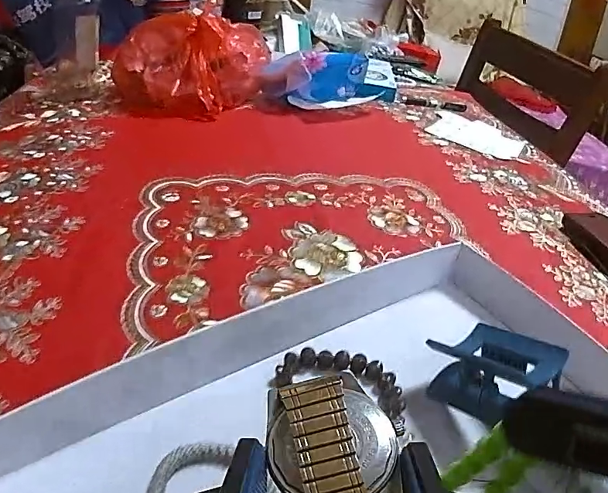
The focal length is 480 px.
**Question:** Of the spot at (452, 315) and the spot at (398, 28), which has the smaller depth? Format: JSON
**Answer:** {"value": "spot at (452, 315)"}

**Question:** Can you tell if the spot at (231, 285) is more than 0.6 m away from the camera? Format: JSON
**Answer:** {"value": false}

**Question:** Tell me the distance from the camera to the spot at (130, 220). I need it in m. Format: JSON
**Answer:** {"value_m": 0.368}

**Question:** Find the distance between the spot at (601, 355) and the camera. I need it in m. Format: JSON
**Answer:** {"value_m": 0.249}

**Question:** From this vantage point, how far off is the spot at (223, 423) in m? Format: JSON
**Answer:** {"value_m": 0.218}

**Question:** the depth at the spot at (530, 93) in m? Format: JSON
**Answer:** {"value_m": 2.656}

